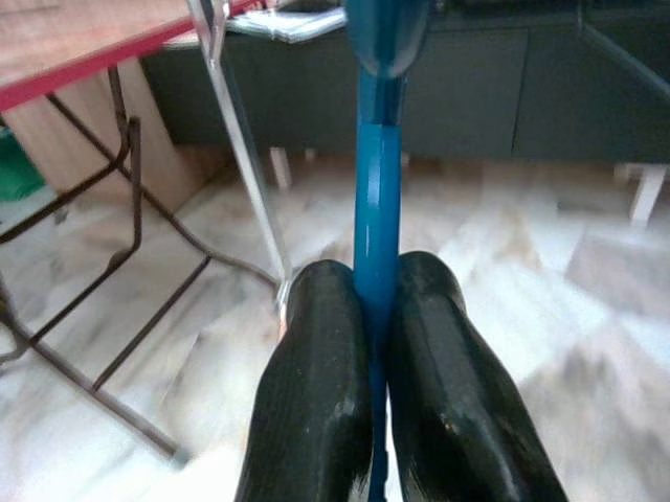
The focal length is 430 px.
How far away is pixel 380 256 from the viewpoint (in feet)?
0.26

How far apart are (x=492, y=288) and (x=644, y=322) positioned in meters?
0.32

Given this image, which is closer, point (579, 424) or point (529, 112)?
point (579, 424)

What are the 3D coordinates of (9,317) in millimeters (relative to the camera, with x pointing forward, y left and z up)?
(787, 618, -125)

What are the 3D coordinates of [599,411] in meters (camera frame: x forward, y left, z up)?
(0.805, -0.493, -0.308)

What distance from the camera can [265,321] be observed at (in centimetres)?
108.1

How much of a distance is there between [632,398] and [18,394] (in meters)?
1.35

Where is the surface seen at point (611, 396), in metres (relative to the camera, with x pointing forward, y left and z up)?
(0.824, -0.529, -0.286)

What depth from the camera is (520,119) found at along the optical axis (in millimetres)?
1035

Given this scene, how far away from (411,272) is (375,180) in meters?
0.02

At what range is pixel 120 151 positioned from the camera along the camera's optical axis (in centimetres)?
91.3

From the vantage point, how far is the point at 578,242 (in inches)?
45.09

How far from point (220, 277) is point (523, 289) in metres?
0.82

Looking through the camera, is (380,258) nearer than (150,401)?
Yes

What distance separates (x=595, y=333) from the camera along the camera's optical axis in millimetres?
931

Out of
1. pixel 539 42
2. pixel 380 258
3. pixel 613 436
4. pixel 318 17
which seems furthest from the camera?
pixel 318 17

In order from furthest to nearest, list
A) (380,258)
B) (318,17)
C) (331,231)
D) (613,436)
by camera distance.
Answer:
(331,231)
(318,17)
(613,436)
(380,258)

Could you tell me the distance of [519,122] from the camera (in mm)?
1040

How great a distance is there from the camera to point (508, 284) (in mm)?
1066

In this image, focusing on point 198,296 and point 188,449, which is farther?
point 198,296

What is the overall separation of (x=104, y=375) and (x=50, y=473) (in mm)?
221

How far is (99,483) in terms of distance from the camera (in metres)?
0.82

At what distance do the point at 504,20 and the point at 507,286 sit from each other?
61.3 centimetres
